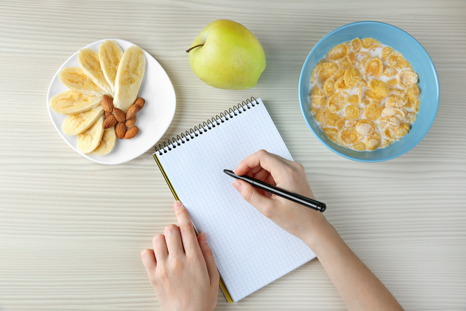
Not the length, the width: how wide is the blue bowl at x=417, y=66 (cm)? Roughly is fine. Around 17 centimeters, I'd say.
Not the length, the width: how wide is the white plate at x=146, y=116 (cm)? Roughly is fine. Around 15 centimeters, I'd say.
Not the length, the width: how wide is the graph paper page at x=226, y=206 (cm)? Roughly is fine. Around 15 centimeters, I'd say.
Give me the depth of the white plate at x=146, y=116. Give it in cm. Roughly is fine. About 52 centimeters from the camera.
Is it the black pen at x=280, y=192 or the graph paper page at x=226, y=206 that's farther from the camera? The graph paper page, it's more distant.
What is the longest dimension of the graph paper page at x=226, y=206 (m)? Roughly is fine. 0.21 meters or so.
